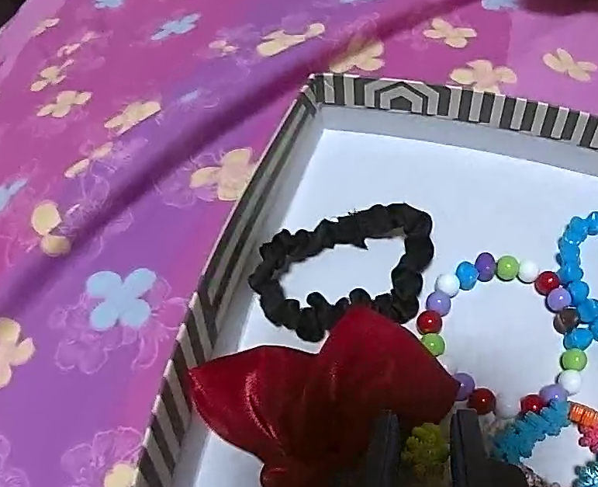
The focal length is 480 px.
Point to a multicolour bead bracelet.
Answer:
[499,339]

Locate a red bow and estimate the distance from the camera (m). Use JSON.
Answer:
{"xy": [319, 403], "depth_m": 0.143}

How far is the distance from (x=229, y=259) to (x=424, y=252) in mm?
76

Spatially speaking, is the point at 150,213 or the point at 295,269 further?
the point at 150,213

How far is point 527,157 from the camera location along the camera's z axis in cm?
21.6

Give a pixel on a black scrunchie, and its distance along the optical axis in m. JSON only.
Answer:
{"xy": [351, 272], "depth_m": 0.195}

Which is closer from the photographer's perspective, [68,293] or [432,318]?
[432,318]

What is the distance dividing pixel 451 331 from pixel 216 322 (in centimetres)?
8.8

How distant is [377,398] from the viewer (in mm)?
141

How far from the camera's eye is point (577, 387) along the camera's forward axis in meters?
0.146

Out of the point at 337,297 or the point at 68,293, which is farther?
the point at 68,293

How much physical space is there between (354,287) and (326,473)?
0.069 m

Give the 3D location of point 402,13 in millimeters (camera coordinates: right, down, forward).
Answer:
(62, -163, 303)

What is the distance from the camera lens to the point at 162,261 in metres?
0.218

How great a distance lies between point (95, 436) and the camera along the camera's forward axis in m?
0.173

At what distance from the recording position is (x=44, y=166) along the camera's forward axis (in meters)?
0.285

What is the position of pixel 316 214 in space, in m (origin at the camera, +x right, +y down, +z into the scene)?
(0.008, -0.013, 0.217)

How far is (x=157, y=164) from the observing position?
243mm

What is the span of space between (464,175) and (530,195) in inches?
1.30

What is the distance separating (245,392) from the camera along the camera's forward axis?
0.481 feet
